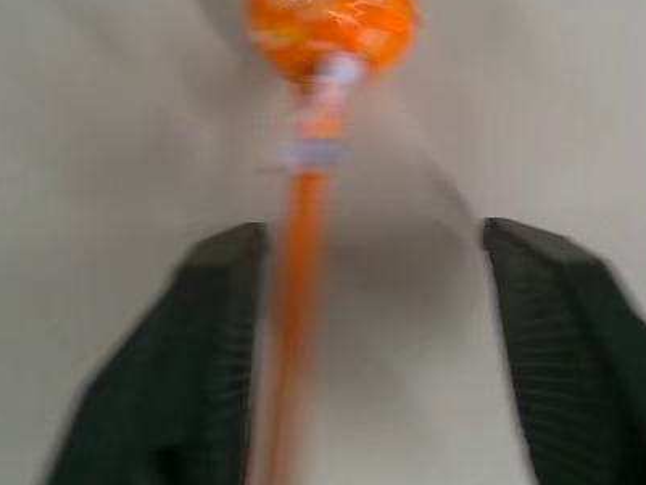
The distance between the lens and the orange lollipop at (329, 2) is 92 mm.
Of the point at (550, 269) and the point at (258, 431), the one farther from the camera is the point at (258, 431).
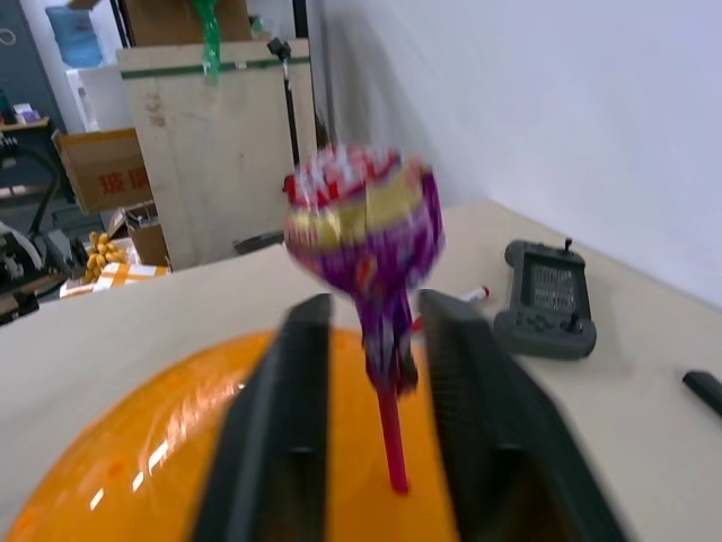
The distance between the lens and the point at (393, 337) is 95 mm.
Of the purple lollipop at (363, 229) and the point at (258, 36), the one farther from the camera is the point at (258, 36).
